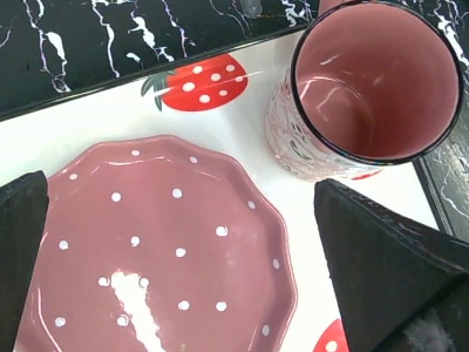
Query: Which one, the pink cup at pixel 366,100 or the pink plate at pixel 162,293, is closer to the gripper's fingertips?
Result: the pink plate
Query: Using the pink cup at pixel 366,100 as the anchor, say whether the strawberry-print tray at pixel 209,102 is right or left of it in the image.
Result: left
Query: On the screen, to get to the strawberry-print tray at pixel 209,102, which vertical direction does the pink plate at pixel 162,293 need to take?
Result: up
